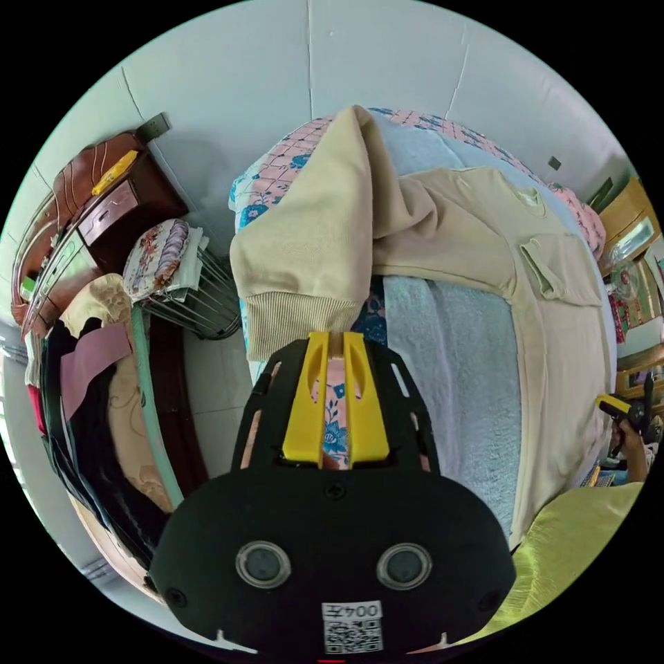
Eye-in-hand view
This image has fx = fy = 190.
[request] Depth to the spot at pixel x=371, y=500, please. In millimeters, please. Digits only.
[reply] 43
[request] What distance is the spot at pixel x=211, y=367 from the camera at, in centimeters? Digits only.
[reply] 91.4
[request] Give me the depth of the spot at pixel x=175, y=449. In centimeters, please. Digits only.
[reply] 64.2
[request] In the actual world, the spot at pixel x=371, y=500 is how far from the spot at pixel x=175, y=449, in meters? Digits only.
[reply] 1.090
